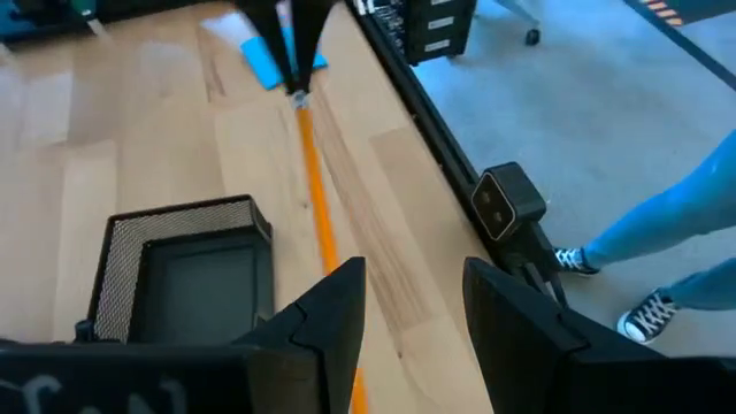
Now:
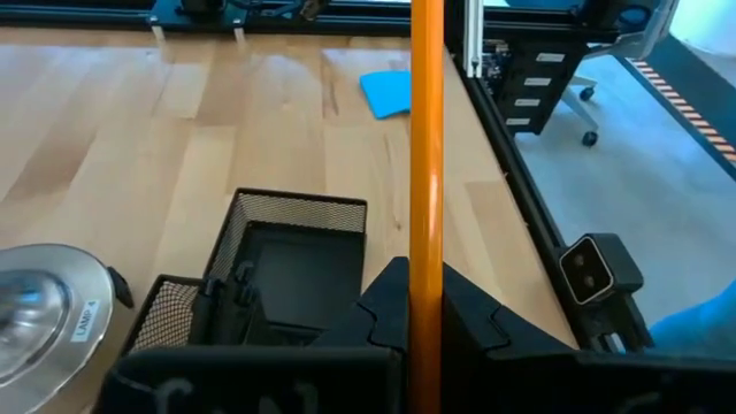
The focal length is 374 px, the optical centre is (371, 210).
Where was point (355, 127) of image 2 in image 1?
[245, 104]
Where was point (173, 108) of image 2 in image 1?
[39, 135]
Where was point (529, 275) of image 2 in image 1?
[449, 218]
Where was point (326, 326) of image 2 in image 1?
[243, 331]
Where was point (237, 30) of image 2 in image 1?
[92, 23]
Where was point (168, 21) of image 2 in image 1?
[6, 31]
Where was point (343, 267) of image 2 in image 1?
[253, 264]
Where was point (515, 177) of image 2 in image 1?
[422, 118]
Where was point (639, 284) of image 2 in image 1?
[543, 210]
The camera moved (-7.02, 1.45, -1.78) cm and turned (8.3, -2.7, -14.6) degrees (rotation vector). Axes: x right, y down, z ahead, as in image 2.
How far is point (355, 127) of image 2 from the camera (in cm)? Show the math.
Same point in image 1: (245, 104)
Lens distortion: small
Corrected for the turn = (245, 104) rotated by (-8.3, 2.7, 14.6) degrees = (291, 137)
Parallax in x = 291 - 355 = -64 px
Pixels from centre = 291 - 371 = -80 px
Depth = (focal length · move right - pixels from centre · move ahead) / parallax = (374 · (-7.02) - (-80) · (-1.78)) / (-64) = (-2625.48 - 142.4) / (-64) = -2767.88 / (-64) = 43.2 cm
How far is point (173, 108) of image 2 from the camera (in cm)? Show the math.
Same point in image 1: (39, 135)
Lens distortion: small
Corrected for the turn = (39, 135) rotated by (-8.3, 2.7, 14.6) degrees = (100, 118)
Parallax in x = 100 - 173 = -73 px
Pixels from centre = 100 - 371 = -271 px
Depth = (focal length · move right - pixels from centre · move ahead) / parallax = (374 · (-7.02) - (-271) · (-1.78)) / (-73) = (-2625.48 - 482.38) / (-73) = -3107.86 / (-73) = 42.6 cm
